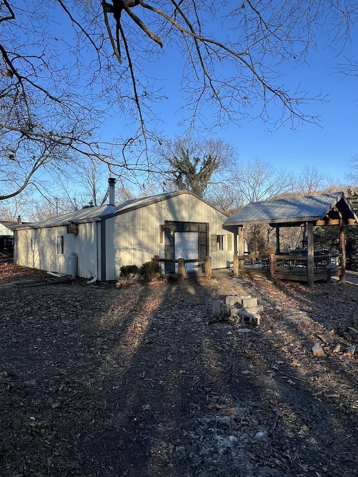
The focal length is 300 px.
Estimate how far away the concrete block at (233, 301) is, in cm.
692.6
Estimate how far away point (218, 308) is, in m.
6.52
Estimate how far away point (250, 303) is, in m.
6.80
